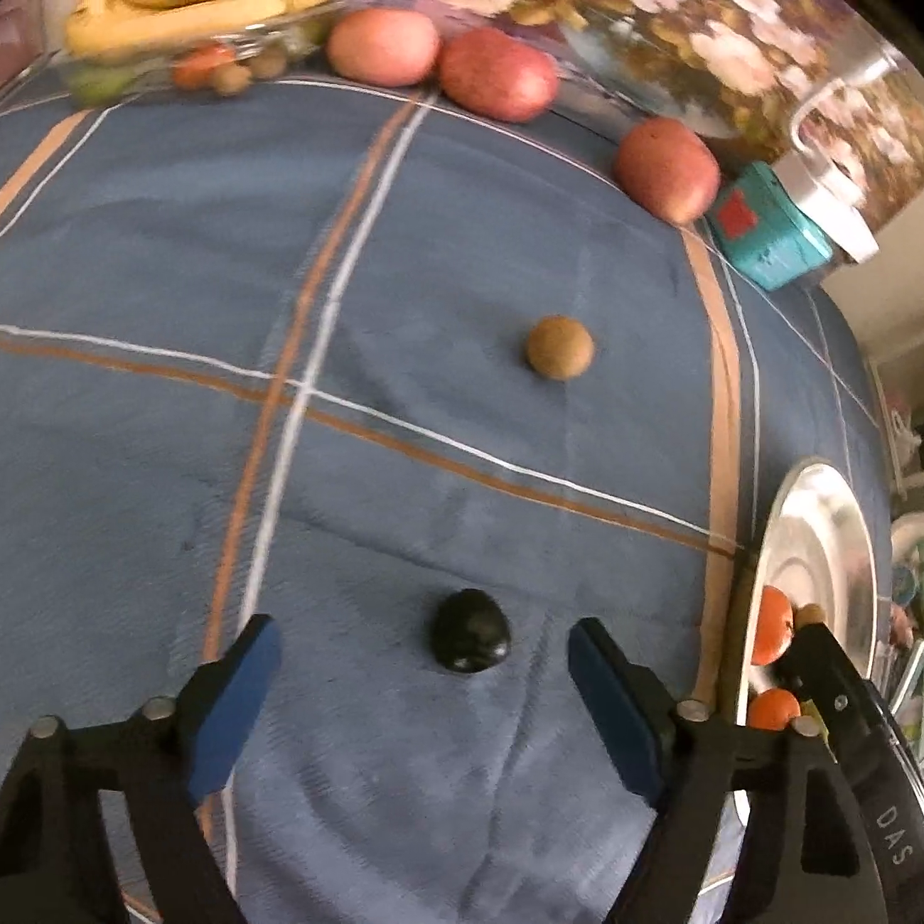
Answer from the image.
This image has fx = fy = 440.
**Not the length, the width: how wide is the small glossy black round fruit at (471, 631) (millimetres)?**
approximately 26 mm

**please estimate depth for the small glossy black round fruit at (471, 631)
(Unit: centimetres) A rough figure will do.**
approximately 13 cm

